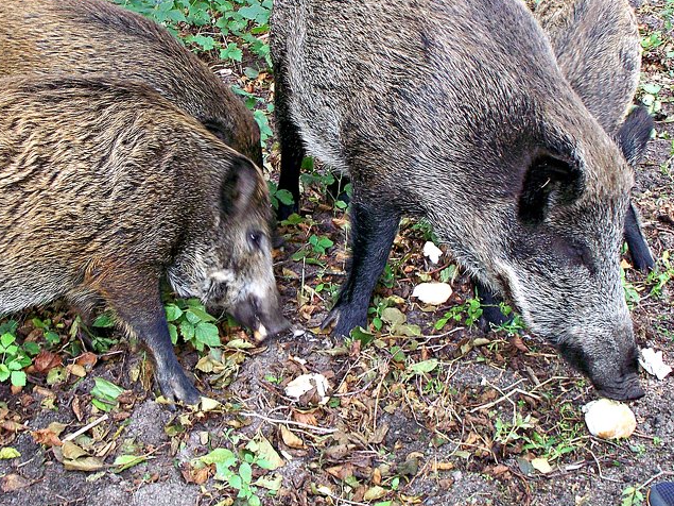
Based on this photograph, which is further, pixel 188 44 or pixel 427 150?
pixel 188 44

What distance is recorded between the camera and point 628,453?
3124 mm

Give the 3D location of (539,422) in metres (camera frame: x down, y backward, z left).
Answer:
(0.65, -3.28, -0.78)

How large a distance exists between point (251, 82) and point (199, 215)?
7.15ft

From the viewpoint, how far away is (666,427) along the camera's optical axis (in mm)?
3218

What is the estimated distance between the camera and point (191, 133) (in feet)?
11.5

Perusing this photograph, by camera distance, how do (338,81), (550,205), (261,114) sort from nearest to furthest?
(550,205) < (338,81) < (261,114)

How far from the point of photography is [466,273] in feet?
13.2

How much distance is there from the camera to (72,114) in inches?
129

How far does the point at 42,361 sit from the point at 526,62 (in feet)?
7.88

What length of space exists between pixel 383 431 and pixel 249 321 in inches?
33.1

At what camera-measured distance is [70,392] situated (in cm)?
340

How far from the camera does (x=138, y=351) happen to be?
3.60m

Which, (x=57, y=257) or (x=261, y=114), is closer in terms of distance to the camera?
(x=57, y=257)

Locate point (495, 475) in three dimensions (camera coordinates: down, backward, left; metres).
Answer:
(0.80, -3.05, -0.56)

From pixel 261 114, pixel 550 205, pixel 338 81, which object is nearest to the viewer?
pixel 550 205

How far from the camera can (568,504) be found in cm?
294

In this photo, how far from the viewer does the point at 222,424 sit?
3.28 metres

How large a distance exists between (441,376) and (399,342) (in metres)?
0.27

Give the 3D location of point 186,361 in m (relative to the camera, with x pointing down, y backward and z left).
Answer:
(0.48, -3.60, 0.67)

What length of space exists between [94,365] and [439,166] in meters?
1.72

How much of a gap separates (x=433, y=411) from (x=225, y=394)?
0.85 meters
